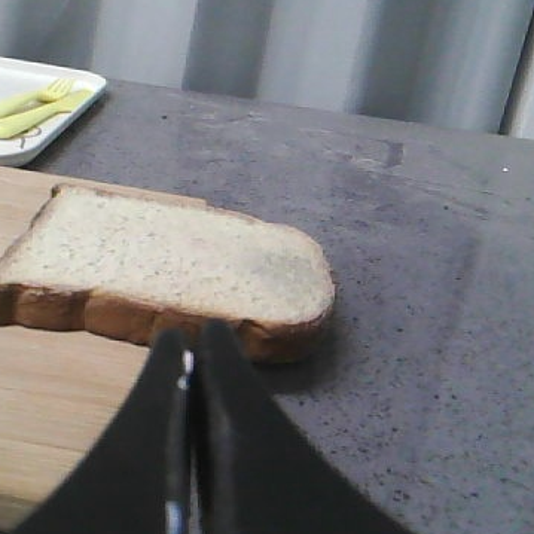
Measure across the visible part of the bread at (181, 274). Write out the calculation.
Actual span ≈ 13.8 cm
Endpoints: (5, 251), (333, 295)
Apparent span = √((333 - 5)² + (295 - 251)²) = 331 px
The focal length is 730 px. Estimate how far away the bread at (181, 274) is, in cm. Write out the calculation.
Depth = focal length · actual span / apparent span = 730 · 13.8 / 331 = 30.4 cm
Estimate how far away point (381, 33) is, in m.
0.74
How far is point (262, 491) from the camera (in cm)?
7.0
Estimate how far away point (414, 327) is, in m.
0.35
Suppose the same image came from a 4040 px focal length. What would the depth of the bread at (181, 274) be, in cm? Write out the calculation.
Depth = focal length · actual span / apparent span = 4040 · 13.8 / 331 = 168.4 cm
